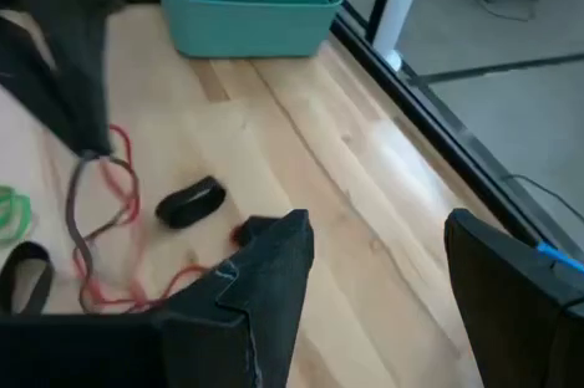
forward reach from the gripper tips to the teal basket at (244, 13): 14 in.
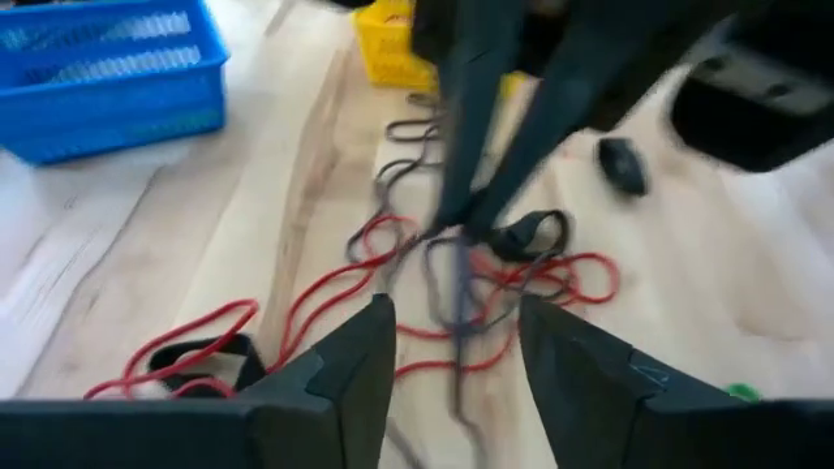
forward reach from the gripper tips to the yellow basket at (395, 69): 11 in.
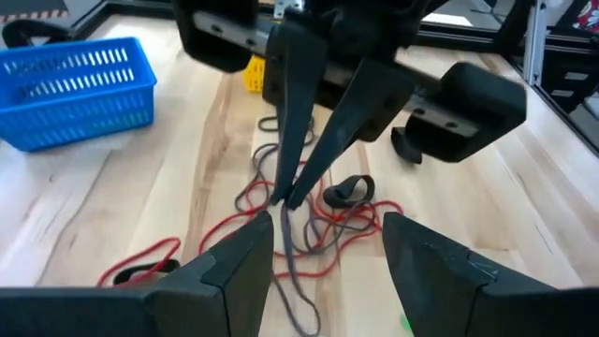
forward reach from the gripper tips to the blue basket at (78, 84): 11 in.
